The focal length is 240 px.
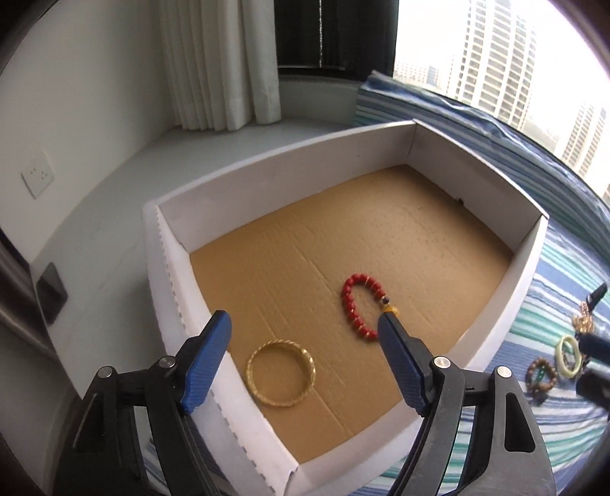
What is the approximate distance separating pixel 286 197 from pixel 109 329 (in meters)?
0.31

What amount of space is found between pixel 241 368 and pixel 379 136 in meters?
0.38

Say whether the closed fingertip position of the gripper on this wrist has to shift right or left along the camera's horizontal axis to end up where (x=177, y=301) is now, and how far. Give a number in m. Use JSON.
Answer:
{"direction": "left", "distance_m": 0.085}

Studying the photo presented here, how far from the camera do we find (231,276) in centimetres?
26.7

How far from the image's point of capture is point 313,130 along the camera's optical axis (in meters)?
0.54

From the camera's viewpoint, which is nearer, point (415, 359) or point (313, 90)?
point (415, 359)

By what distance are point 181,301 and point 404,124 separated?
42.2 cm

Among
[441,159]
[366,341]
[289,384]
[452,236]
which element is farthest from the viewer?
[441,159]

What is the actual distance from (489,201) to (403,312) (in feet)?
0.86

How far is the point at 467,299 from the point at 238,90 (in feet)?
2.11

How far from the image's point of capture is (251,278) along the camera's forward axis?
0.870 ft

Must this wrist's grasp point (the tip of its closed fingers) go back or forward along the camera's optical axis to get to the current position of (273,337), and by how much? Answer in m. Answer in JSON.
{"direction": "forward", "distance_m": 0.091}

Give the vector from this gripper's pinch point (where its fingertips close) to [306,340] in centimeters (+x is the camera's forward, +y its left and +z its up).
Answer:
(8.9, -0.4, -5.0)

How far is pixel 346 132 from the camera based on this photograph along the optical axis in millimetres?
306

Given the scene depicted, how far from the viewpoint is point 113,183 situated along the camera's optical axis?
1.491 feet

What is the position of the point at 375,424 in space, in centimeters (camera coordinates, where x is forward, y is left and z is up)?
(15.9, -6.4, -15.1)

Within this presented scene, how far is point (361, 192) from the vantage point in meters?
0.36

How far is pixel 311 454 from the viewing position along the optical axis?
0.15 meters

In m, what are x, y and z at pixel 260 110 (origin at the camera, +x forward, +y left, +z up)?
(0.542, 0.111, 0.382)

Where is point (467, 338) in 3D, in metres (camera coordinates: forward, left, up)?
(0.188, -0.172, -0.089)

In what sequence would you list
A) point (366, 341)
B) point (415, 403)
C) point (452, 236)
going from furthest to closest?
point (452, 236)
point (366, 341)
point (415, 403)

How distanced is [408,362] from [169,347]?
0.13m

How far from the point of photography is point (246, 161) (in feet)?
0.84

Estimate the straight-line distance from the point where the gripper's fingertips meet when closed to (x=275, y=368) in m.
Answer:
0.10

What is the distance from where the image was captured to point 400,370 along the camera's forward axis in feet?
0.27

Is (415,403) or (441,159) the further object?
(441,159)

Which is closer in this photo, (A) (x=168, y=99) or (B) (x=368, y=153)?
(B) (x=368, y=153)
